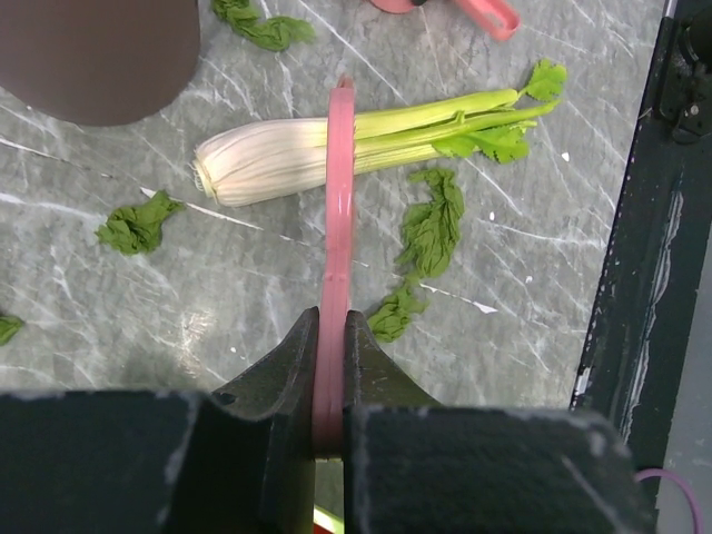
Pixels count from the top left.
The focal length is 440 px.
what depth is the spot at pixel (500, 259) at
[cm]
Maybe 41 cm.
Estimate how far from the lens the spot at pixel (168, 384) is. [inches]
Looks like 13 in.
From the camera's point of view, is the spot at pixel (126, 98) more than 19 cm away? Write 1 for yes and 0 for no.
1
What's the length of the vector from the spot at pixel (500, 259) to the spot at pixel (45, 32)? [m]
Estimated: 0.37 m.
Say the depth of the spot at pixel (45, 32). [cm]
The depth is 21 cm.
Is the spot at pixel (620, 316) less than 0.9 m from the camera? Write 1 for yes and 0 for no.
1
